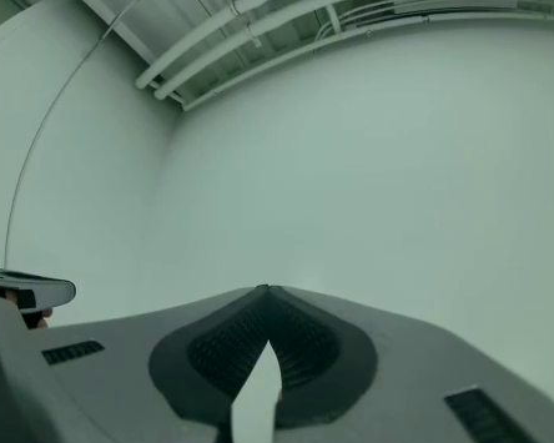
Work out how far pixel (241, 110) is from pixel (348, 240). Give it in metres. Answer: About 1.045m apart.
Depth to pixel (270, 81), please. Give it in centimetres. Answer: Roughly 107.5cm from the viewpoint.
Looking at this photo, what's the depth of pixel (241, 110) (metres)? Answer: 1.093m or so.
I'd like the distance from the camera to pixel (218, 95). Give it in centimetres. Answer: About 131.6cm.
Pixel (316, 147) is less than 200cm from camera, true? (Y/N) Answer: Y
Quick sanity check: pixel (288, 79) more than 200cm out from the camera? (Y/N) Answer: N
